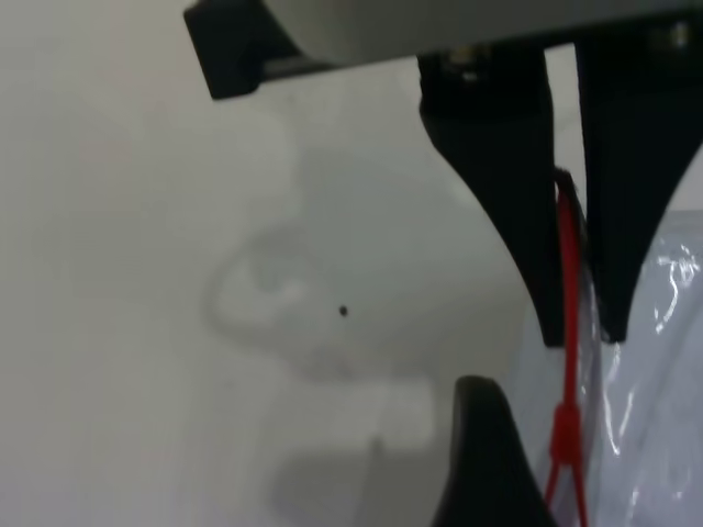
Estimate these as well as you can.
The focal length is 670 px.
The estimated depth of point (x=274, y=174) from the camera is 13.0 inches.
The estimated depth of point (x=316, y=451) from the camera is 11.5 inches.
Point (x=38, y=360) sits 11.9 inches from the camera.
The estimated depth of point (x=23, y=139) from the camera is 13.3 inches.
The straight-line distance between point (x=379, y=406) and point (x=274, y=174) is 4.9 inches.
